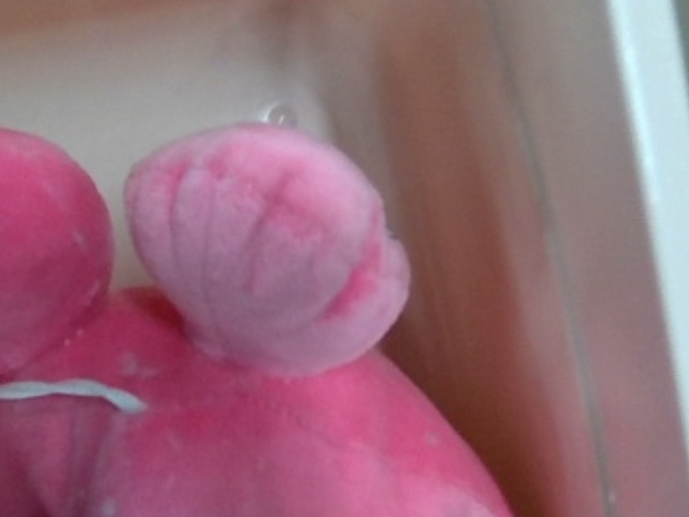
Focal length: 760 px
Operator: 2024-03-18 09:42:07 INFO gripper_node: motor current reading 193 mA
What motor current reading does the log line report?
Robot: The log line reports a motor current of 193 mA.
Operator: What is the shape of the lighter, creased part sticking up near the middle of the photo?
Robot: It is a rounded, stubby lump.
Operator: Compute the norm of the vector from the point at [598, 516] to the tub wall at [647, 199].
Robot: 8.1 cm
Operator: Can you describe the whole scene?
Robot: A pink plush object with rounded parts sits inside what looks like a clear or pale container. A thin pale strip lies across it at the lower left, and the container's side runs along the right of the view.
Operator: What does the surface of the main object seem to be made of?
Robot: It seems to be made of soft, fuzzy plush fabric.
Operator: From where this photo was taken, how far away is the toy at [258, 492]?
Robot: 15.1 cm
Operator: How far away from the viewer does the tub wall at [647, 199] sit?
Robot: 13.1 cm
